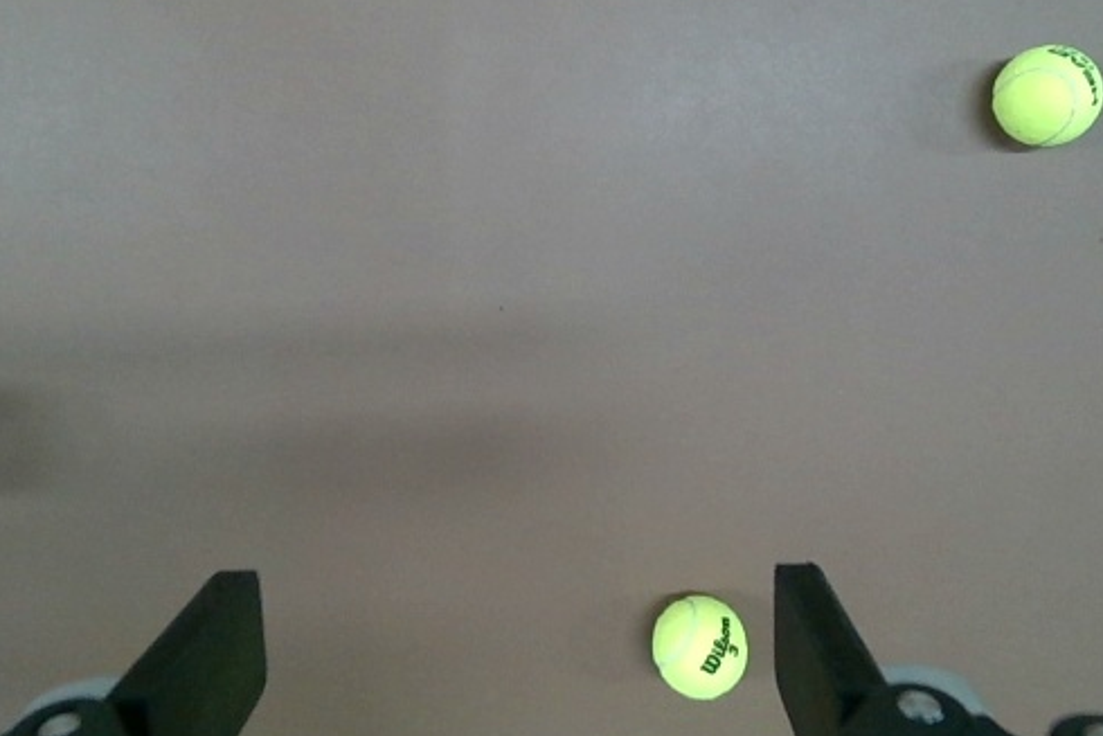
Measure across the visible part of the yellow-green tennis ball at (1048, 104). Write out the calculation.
True size ≈ 6.4 cm
Edge pixels: (1048, 46), (1048, 145)
Size in pixels = 145 - 46 = 99 px
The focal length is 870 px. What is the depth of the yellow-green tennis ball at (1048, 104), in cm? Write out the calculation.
Depth = focal length · true size / size in pixels = 870 · 6.4 / 99 = 56.2 cm
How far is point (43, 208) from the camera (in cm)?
64.6
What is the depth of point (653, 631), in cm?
66.0
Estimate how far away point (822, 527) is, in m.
0.648
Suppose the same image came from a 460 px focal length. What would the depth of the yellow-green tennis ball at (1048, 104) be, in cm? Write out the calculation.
Depth = focal length · true size / size in pixels = 460 · 6.4 / 99 = 29.7 cm
